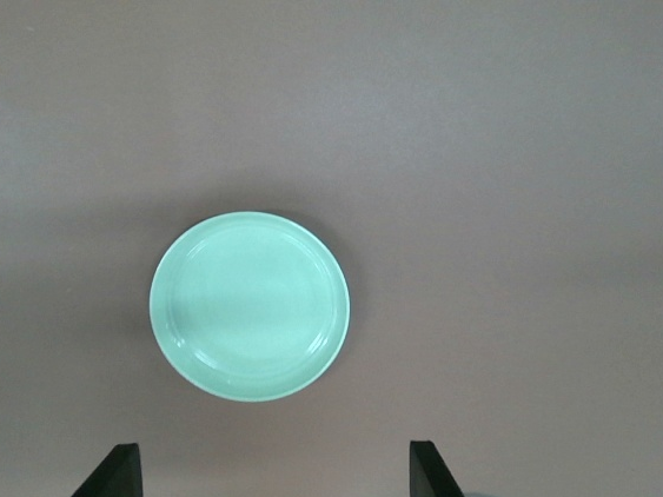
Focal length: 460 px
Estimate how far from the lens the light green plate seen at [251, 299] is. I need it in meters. 0.47 meters
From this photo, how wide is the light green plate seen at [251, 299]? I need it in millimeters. 196 millimeters
